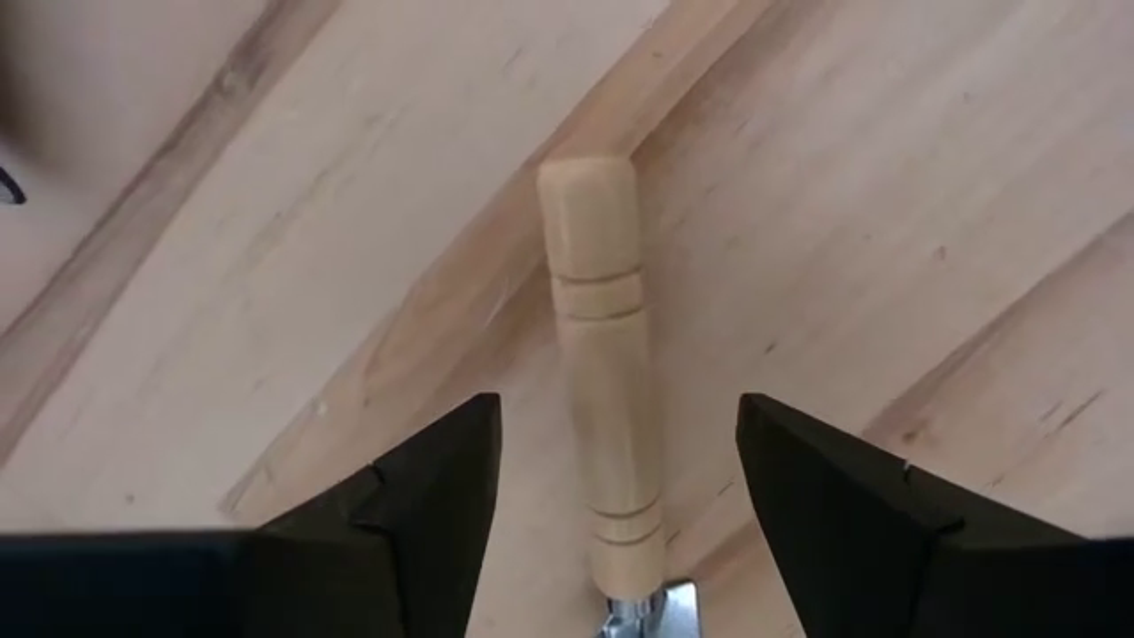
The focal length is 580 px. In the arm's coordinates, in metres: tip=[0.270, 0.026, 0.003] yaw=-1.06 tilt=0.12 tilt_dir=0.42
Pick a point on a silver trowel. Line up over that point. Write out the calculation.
Silver trowel: at (596, 408)
Going straight down, the gripper lands at: (624, 421)
Offset right in the picture ≈ -0.005 m
Offset up in the picture ≈ 0.003 m
Picture right, in the arm's axes = (cos(yaw), sin(yaw)) = (cos(-1.06), sin(-1.06)) = (0.489, -0.872)
Picture up, in the arm's axes = (-sin(yaw), cos(yaw)) = (0.872, 0.489)
Move = offset right × picture right + offset up × picture up = -0.005 × (0.489, -0.872) + 0.003 × (0.872, 0.489) = (0.000, 0.006) m
New position = tip + move = (0.270, 0.026) + (0.000, 0.006) = (0.270, 0.032) m
Length of the move = √(0.000² + 0.006²) = 0.006 m
Lined up to begin with (within 0.02 m)? 0.006 < 0.02, so yes
